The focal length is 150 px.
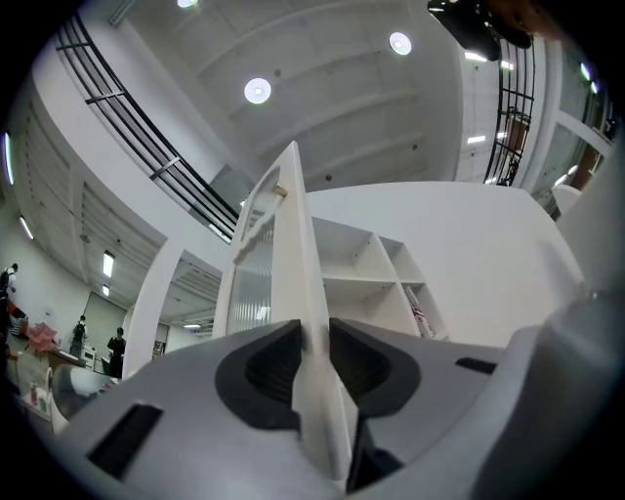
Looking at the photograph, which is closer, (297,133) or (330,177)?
(297,133)

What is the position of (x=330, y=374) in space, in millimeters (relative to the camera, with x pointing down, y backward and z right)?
(100, -98, 14)

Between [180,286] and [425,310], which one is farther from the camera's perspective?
[180,286]

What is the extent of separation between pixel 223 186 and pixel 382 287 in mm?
4081

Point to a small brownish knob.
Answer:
[281, 192]

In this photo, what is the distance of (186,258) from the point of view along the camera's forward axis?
1.437 meters

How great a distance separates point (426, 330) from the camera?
0.507 m

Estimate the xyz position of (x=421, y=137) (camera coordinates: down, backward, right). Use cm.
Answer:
(-368.5, -344.3, 349.3)

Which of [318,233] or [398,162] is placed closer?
[318,233]

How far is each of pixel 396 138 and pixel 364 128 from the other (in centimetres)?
112.2

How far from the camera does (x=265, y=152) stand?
3681 mm

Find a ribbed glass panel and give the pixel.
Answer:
(253, 280)

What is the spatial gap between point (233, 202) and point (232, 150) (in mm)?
1369

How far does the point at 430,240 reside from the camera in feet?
3.035

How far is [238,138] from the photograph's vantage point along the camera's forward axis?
3.022 m

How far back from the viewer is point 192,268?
162.9cm

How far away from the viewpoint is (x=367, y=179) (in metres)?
4.581

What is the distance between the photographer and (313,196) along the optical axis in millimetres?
2117

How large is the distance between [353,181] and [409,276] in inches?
179.98
